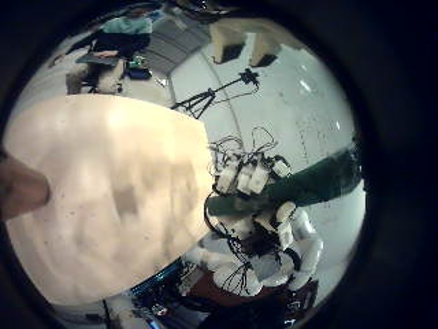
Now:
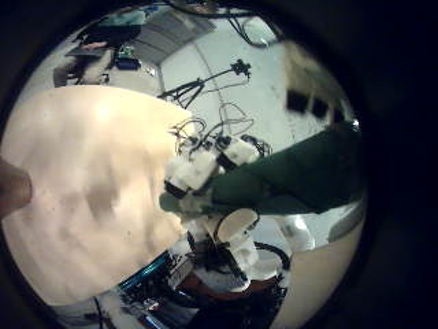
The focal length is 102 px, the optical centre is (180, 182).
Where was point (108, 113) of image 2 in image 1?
[130, 124]
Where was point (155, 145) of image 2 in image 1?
[173, 156]
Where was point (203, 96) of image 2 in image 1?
[214, 106]
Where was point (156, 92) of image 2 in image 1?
[168, 103]
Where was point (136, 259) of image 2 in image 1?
[152, 263]
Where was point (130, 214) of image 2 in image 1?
[149, 220]
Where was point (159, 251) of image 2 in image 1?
[174, 257]
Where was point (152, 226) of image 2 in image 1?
[171, 233]
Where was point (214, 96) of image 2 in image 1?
[224, 106]
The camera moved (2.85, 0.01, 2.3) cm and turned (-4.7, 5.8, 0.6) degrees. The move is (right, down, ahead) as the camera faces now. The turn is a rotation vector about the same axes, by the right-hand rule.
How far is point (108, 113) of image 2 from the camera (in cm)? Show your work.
Same point in image 1: (130, 124)
Lens distortion: too large to triangulate
Depth ≈ 27.4 cm
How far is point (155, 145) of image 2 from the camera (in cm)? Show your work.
Same point in image 1: (173, 156)
Lens distortion: small
Without the rotation = (173, 156) rotated by (4.7, -5.8, -0.6) degrees = (162, 147)
Shift in x = 162 - 155 = 7 px, too small to triangulate
Depth ≈ 43.6 cm
